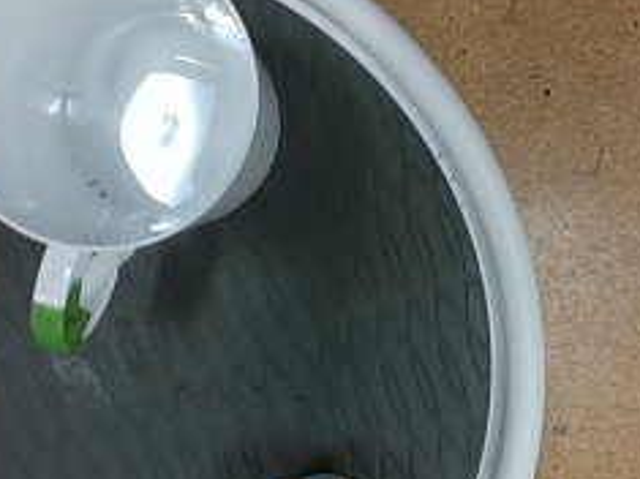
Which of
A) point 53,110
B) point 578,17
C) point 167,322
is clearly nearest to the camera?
point 53,110

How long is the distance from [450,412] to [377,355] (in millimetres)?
30

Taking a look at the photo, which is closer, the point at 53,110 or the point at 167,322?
the point at 53,110

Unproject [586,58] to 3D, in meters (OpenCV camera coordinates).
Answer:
(0.142, -0.096, 0.440)

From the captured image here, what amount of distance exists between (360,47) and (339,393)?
0.365 ft

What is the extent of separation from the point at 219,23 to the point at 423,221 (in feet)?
0.288

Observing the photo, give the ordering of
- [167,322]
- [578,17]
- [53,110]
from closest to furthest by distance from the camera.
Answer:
[53,110] < [167,322] < [578,17]

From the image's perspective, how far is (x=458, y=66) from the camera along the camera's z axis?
442mm

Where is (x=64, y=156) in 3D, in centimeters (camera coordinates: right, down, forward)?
(-7.4, -2.4, 25.0)

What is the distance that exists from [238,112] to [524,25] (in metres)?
0.237

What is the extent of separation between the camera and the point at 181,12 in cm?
25.1

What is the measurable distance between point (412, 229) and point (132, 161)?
0.300 feet

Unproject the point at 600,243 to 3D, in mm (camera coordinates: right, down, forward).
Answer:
(150, 2, 440)

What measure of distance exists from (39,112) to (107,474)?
0.118m

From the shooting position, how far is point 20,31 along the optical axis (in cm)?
21.6

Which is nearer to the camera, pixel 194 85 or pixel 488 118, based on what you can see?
pixel 194 85

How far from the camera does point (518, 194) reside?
1.449ft

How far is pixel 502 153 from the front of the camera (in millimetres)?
442

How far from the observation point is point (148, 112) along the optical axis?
0.266 metres

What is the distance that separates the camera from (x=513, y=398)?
259 millimetres

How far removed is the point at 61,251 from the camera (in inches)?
7.84

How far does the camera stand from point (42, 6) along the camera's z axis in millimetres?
216
